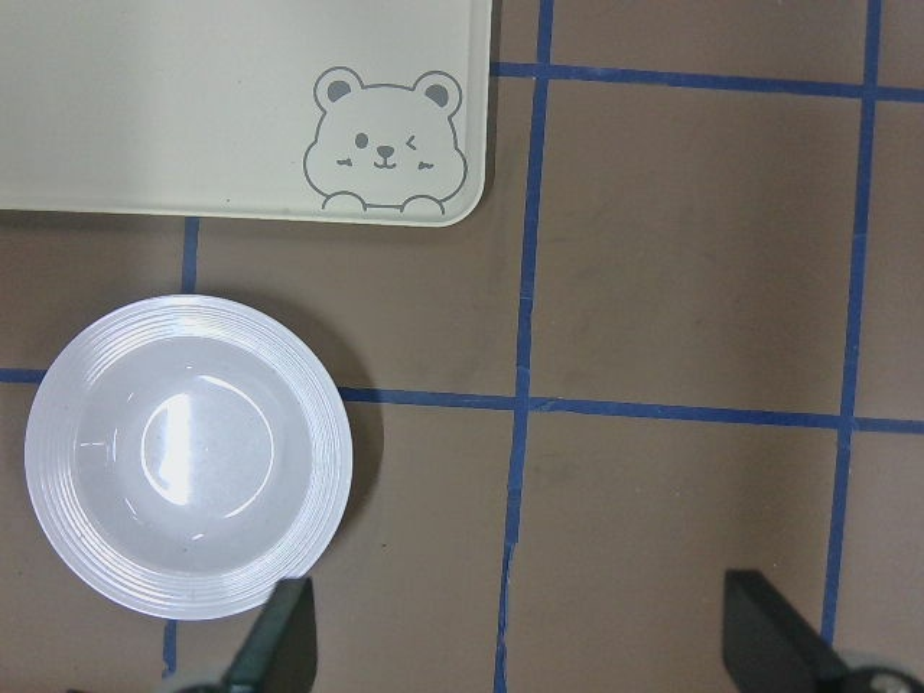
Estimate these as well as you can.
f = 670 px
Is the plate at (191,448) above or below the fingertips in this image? above
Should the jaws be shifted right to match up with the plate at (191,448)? no
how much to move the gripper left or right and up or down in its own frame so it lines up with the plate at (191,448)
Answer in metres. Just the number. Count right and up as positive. -0.208, -0.050
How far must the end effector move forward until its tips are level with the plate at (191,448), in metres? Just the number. 0.315
